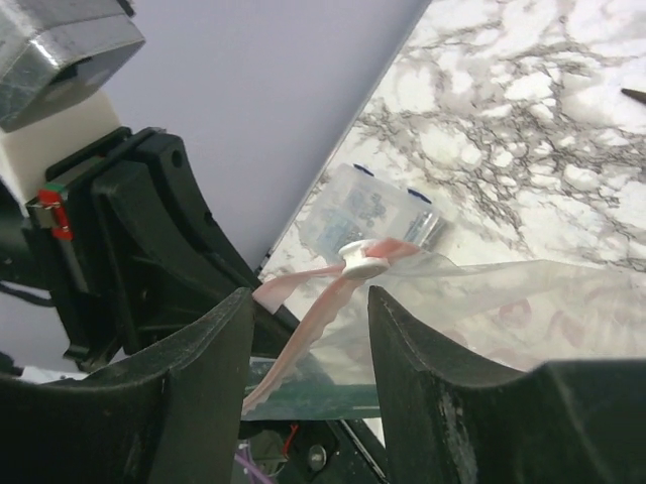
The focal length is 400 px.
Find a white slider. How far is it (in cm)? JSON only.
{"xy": [361, 267], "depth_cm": 14.7}
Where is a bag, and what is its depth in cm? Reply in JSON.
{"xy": [521, 315], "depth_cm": 39.9}
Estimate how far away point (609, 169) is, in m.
0.39
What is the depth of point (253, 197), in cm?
71.7
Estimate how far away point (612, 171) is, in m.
0.39
